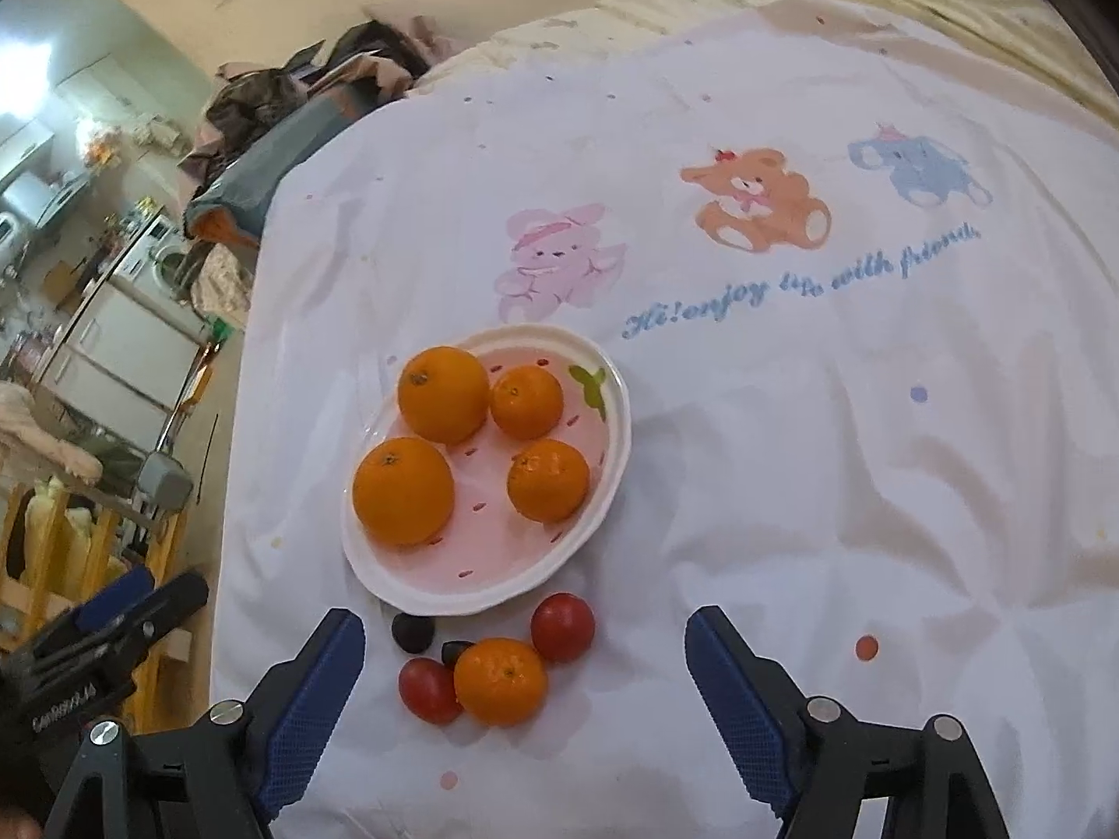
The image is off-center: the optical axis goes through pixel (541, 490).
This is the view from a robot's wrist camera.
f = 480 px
**Question:** Determine the 3D coordinates of the tangerine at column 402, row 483 in the camera frame, defined as x right, y down, z forward, and express them in m.
**Answer:** (-0.068, -0.002, 0.262)

